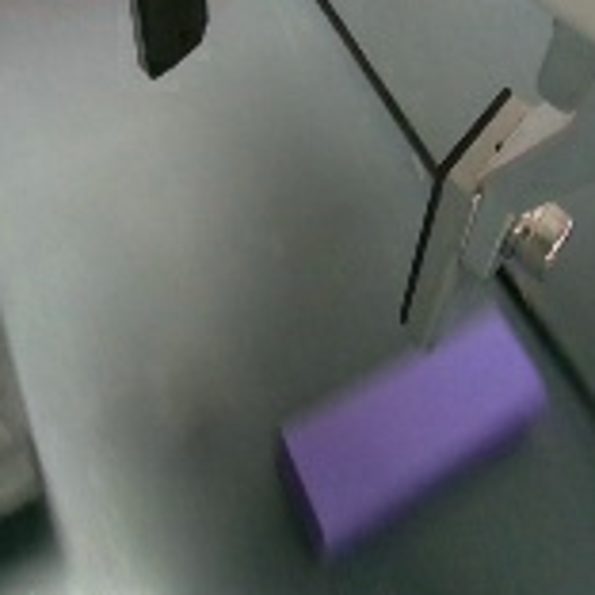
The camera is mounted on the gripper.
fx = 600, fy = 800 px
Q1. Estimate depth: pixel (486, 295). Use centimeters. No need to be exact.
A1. Looks like 27 centimeters.

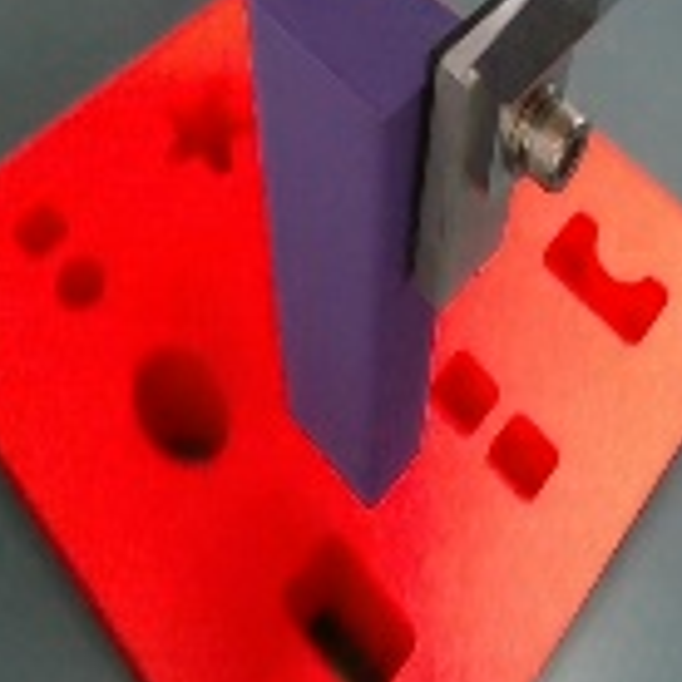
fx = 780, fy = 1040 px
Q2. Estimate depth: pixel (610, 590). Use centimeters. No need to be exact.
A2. Looks like 29 centimeters.

